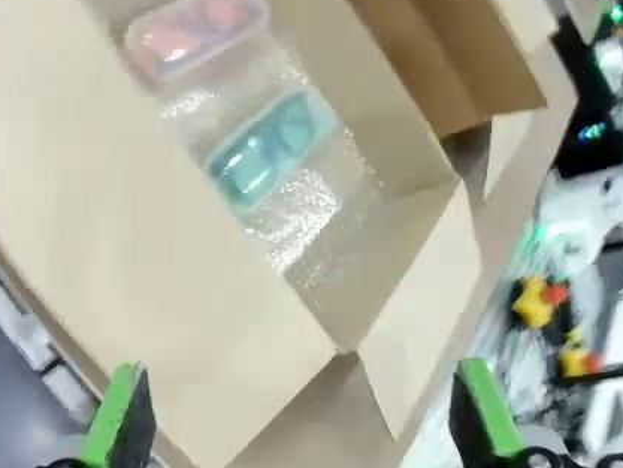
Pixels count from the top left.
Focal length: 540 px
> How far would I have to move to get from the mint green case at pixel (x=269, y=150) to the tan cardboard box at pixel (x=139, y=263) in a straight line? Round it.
About 20 centimeters
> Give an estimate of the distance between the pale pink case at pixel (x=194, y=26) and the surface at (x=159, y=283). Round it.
About 27 centimeters
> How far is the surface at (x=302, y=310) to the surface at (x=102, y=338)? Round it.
About 14 centimeters
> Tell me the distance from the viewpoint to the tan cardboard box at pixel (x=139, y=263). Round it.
About 32 centimeters
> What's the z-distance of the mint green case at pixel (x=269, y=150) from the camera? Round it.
About 48 centimeters
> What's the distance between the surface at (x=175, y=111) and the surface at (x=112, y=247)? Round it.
About 18 centimeters
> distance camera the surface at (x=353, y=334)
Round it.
About 40 centimeters
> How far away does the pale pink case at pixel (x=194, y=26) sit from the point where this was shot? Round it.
About 48 centimeters
